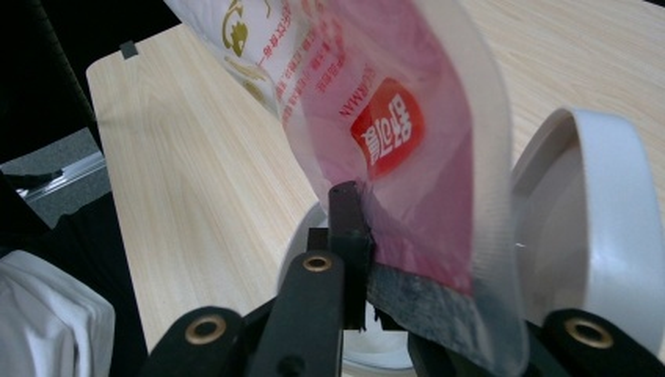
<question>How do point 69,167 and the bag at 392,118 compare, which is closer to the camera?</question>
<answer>bag at 392,118</answer>
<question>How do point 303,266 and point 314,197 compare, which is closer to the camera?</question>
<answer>point 303,266</answer>
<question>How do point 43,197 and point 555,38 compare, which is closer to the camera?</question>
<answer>point 555,38</answer>
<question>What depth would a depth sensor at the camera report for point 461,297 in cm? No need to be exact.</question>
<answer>6</answer>
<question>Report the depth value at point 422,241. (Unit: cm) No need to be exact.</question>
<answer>7</answer>
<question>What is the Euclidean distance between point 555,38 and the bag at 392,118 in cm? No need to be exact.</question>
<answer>39</answer>
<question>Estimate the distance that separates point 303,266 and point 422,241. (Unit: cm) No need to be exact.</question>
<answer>3</answer>
